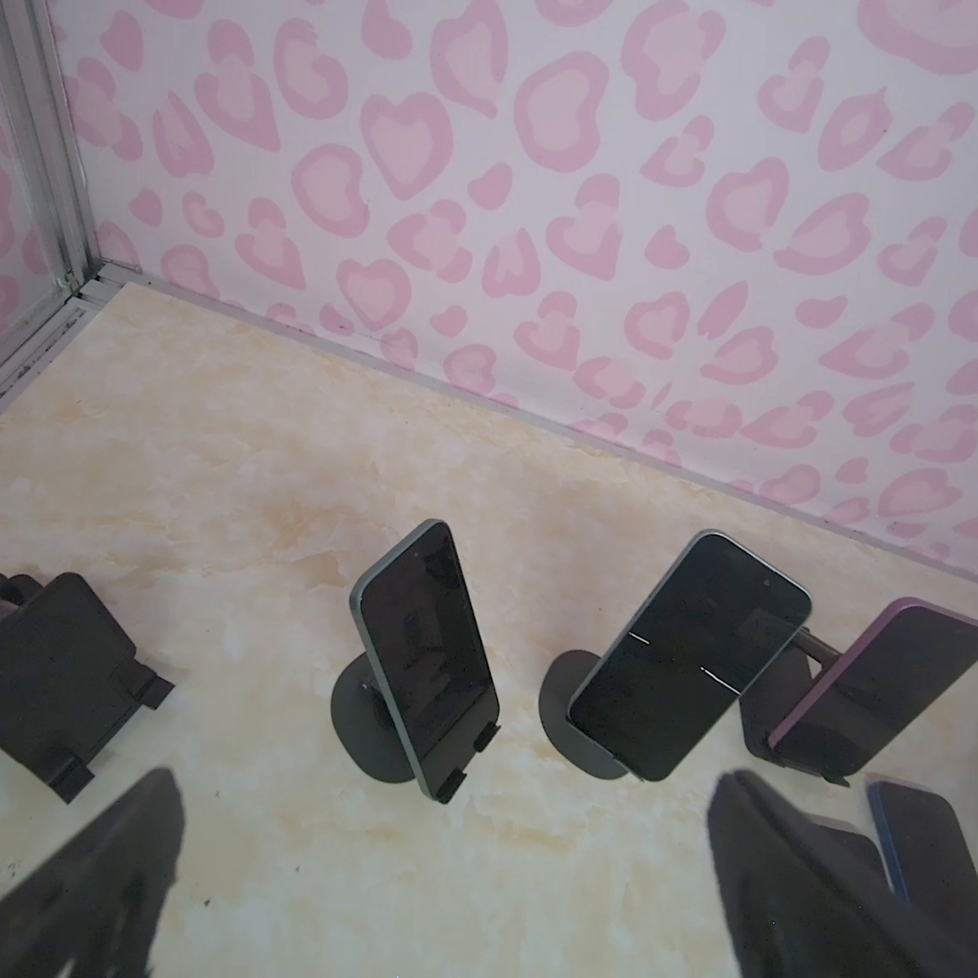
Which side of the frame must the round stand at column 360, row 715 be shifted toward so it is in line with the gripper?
Right.
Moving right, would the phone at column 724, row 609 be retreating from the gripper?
Yes.
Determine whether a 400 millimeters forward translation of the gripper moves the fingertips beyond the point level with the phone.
Yes.
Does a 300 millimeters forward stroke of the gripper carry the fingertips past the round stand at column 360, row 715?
Yes.
